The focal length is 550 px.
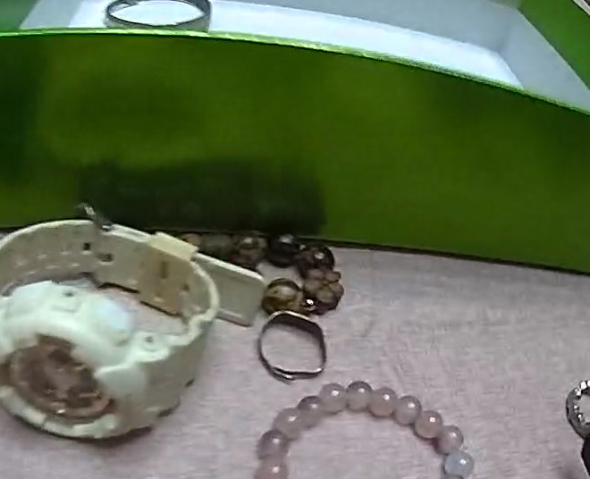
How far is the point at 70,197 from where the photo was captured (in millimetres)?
163

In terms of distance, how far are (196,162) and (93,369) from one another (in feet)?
0.238

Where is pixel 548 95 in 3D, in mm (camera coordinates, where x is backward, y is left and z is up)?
(-295, -148, 91)

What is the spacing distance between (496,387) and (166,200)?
0.397 feet

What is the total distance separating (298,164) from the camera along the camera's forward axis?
0.535 feet

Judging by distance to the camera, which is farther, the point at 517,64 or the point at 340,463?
the point at 517,64

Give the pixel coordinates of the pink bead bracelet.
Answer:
[365,474]

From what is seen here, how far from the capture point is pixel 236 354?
15.5 centimetres

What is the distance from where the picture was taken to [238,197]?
171 mm

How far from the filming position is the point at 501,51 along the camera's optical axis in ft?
1.142

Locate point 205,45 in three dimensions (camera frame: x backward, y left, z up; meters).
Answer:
(-0.131, 0.022, 0.049)

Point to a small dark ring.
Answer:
(292,343)

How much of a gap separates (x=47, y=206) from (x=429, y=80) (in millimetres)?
121

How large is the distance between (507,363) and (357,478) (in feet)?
0.233

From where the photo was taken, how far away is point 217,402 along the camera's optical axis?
143 millimetres

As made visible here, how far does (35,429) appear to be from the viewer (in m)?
0.126

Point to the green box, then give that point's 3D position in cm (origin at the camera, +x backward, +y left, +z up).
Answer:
(326,169), at (-16.5, -1.0, 2.1)

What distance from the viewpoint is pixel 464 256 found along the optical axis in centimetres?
20.3

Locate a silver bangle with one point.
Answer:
(156, 9)

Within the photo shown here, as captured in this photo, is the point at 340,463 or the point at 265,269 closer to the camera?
the point at 340,463

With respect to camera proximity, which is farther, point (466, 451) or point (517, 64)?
point (517, 64)
